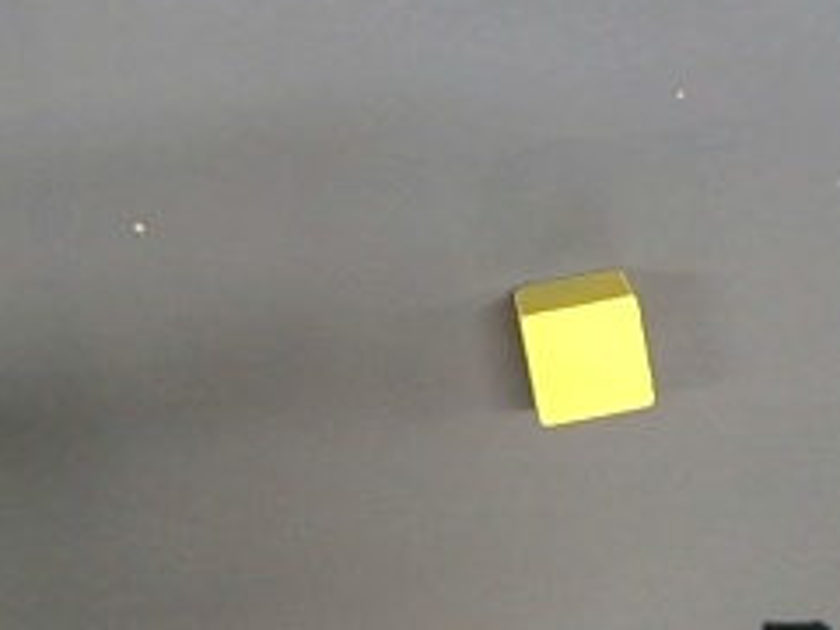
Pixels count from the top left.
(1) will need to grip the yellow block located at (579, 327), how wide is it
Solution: roughly 1.9 in
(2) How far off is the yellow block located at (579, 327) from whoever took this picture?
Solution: The yellow block located at (579, 327) sits about 22.2 in away.
